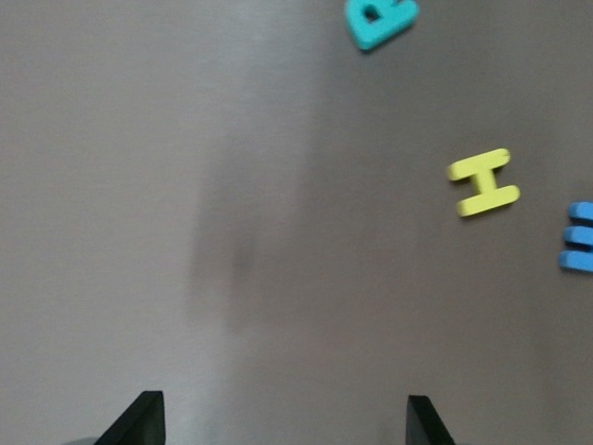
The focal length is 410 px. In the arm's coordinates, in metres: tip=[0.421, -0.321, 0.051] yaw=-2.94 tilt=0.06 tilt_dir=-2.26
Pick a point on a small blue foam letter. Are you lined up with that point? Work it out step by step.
Small blue foam letter: at (376, 20)
Going straight down, the gripper lands at: (287, 368)
Offset right in the picture ≈ 0.048 m
Offset up in the picture ≈ 0.182 m
Picture right, in the arm's axes = (cos(yaw), sin(yaw)) = (cos(-2.94), sin(-2.94)) = (-0.980, -0.200)
Picture up, in the arm's axes = (-sin(yaw), cos(yaw)) = (0.200, -0.980)
Move = offset right · picture right + offset up · picture up = 0.048 · (-0.980, -0.200) + 0.182 · (0.200, -0.980) = (-0.011, -0.188) m
Target = tip + move = (0.421, -0.321) + (-0.011, -0.188) = (0.410, -0.509) m
Length of the move = √((-0.011)² + (-0.188)²) = 0.188 m
Lined up (within 0.02 m)? 0.188 ≥ 0.02, so no
